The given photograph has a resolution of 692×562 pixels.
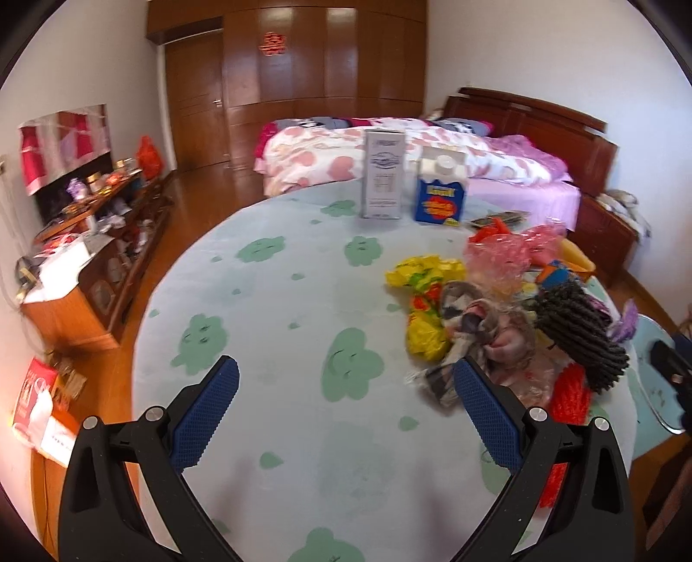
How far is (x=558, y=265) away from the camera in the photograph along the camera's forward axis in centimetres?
16.2

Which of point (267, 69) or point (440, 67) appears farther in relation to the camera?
point (440, 67)

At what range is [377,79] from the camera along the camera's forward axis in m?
2.673

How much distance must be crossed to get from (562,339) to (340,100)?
351.0cm

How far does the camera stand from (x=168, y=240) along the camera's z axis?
5.105 feet

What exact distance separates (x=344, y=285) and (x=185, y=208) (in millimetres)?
2353

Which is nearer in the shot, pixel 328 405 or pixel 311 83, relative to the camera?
pixel 328 405

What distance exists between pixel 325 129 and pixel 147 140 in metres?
1.312

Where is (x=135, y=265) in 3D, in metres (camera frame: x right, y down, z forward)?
(-1.162, -0.105, 1.127)

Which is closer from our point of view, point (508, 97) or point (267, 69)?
point (508, 97)

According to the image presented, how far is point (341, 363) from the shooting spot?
0.193m

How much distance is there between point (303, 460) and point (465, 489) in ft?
0.325

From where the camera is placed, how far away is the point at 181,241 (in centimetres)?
154.8

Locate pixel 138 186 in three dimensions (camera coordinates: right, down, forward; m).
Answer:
(-1.352, -0.637, 1.258)

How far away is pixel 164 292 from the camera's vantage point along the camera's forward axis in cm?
24.2

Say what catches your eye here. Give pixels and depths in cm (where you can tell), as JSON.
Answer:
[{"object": "yellow wrapper", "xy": [426, 277], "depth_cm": 22.3}, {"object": "bed", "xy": [478, 148]}, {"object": "pink bag", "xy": [502, 255], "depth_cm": 18.1}, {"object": "cluttered low cabinet", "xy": [87, 268]}, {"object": "grey crumpled wrapper", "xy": [472, 320], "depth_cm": 16.1}, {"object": "cloud-print cloth", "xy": [268, 311], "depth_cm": 23.1}]

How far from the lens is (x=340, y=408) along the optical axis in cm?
16.3

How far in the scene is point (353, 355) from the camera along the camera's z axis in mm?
200
